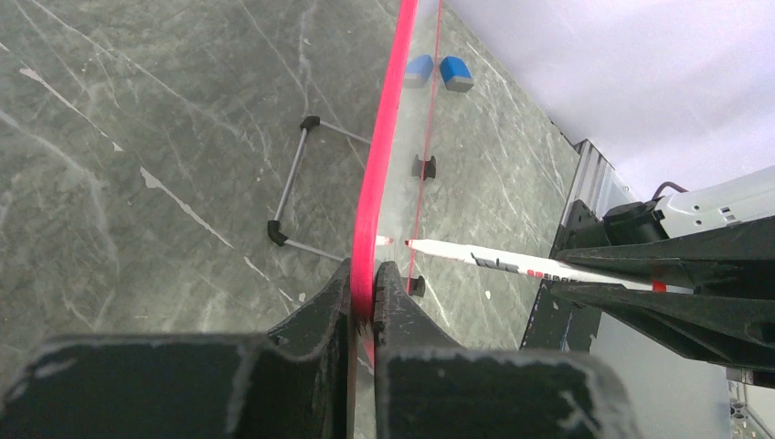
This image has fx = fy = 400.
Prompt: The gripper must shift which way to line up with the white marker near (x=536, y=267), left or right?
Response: right

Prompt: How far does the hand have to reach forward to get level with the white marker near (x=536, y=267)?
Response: 2.7 centimeters

